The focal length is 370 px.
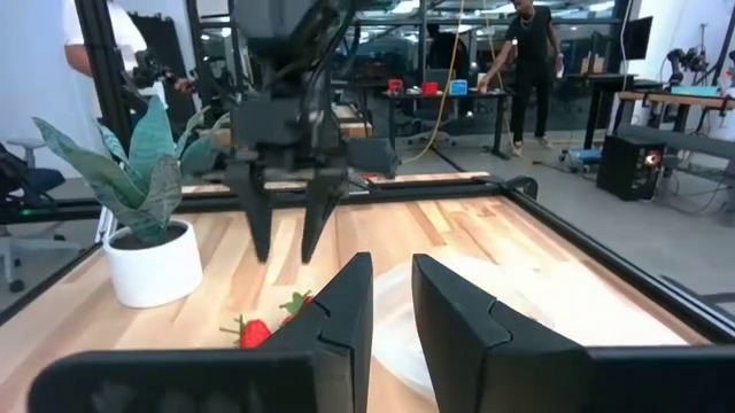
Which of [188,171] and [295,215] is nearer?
[188,171]

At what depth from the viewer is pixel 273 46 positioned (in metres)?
0.271

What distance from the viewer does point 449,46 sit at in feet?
13.269

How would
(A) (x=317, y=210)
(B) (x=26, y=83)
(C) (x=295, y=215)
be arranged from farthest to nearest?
(B) (x=26, y=83) > (C) (x=295, y=215) > (A) (x=317, y=210)

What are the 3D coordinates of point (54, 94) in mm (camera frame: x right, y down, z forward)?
(-2589, -925, 3064)

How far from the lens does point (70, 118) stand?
3136 millimetres

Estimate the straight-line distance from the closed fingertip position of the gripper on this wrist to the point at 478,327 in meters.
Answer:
0.045

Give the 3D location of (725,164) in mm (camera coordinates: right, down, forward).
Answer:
(3007, -346, 3094)

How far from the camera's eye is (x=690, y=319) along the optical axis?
1.246 feet

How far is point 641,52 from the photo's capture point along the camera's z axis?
3.304 metres

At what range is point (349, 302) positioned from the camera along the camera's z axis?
0.073 meters

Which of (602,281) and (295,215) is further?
(295,215)

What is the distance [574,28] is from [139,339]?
4597mm

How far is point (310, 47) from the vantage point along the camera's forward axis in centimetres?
29.2

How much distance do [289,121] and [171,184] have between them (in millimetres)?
215

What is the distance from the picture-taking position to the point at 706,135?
2.919 metres

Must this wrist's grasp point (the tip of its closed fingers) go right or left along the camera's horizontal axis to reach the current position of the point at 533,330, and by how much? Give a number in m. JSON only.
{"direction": "right", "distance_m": 0.018}

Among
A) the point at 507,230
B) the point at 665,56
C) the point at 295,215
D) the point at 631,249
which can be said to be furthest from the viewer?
the point at 665,56

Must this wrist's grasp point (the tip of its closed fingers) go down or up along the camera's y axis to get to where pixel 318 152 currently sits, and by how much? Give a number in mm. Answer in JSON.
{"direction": "up", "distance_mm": 65}

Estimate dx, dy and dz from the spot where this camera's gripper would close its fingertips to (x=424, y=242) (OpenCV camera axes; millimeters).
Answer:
(78, 38, 465)

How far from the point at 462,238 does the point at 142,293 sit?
43.8cm

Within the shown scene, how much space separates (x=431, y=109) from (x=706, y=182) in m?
2.690

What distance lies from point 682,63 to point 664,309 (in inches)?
146.57

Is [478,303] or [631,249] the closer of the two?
[478,303]

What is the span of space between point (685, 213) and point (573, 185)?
84.6 centimetres

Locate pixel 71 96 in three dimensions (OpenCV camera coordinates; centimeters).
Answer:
(-246.4, -91.2, 308.6)

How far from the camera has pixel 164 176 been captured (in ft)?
1.300
